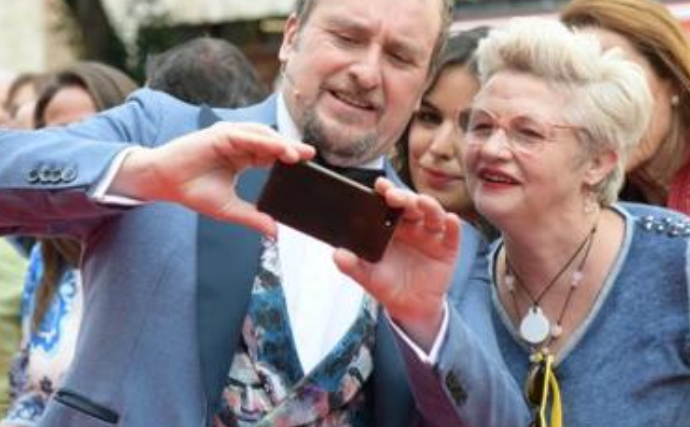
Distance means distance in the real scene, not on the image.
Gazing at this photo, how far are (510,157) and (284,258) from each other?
0.56 metres

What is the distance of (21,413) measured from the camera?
5.41 m

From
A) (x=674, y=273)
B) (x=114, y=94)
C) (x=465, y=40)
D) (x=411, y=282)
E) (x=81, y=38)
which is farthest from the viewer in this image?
(x=81, y=38)

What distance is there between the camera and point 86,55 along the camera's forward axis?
19301 millimetres

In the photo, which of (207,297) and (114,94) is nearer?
(207,297)

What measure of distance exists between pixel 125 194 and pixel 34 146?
204mm

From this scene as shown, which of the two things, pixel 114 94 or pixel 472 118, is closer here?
pixel 472 118

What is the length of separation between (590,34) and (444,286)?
4.23 ft

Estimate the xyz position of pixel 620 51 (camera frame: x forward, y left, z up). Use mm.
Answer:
(4411, -565, 334)

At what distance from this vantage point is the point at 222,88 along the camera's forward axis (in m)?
5.56

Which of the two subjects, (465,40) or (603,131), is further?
(465,40)

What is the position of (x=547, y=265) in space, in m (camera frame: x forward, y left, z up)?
(4.13, -0.39, -0.10)

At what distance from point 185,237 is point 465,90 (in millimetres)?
1453

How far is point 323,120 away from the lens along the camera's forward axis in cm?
358

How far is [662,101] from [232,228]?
1.55 meters

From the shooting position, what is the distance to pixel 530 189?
4.03 metres

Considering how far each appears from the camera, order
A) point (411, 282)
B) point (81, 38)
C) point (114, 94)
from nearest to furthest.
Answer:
point (411, 282)
point (114, 94)
point (81, 38)

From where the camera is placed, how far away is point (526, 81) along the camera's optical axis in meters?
4.07

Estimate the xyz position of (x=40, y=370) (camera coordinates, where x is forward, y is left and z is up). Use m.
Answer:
(5.34, 0.77, -0.40)

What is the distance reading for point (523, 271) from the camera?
13.7 feet

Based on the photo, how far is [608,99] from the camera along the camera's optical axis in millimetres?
4082

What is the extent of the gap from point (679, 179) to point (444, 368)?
1587 mm

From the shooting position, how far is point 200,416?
11.4ft
